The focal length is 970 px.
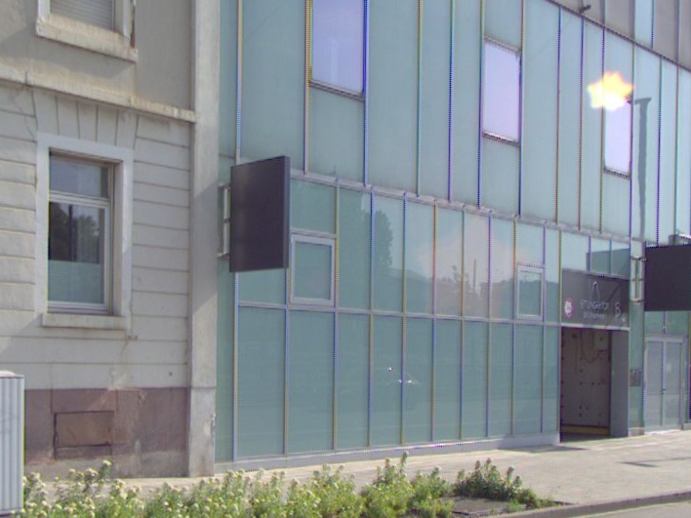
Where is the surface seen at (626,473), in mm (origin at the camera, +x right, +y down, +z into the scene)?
(4309, 3241, 15577)

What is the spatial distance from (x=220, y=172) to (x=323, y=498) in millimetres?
6192

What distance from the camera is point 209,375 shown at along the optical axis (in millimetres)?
13601

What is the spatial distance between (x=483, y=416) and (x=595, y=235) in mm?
5790

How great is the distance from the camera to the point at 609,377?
25.2m

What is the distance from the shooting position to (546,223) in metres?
21.4

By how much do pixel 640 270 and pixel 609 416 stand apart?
11.5 feet

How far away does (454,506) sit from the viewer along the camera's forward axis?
34.7 feet

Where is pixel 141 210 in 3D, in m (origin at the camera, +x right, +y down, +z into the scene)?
(-2.76, -0.65, 12.93)

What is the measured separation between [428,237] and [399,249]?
33.3 inches

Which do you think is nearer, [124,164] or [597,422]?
[124,164]

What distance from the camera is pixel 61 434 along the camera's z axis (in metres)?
11.7

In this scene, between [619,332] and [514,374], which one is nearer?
[514,374]

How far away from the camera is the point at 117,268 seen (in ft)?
41.7

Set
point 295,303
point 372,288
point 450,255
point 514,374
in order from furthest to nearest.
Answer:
point 514,374
point 450,255
point 372,288
point 295,303

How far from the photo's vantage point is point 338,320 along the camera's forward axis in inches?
638

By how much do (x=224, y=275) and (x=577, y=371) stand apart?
13901 millimetres

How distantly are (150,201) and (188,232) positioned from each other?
0.74m

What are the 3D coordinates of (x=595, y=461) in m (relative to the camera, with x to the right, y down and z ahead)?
(4.27, 3.39, 17.24)

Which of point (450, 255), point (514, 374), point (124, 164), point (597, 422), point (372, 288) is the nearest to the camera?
point (124, 164)

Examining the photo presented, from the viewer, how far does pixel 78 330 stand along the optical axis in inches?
476

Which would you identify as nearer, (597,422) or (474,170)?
(474,170)

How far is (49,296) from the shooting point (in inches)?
476
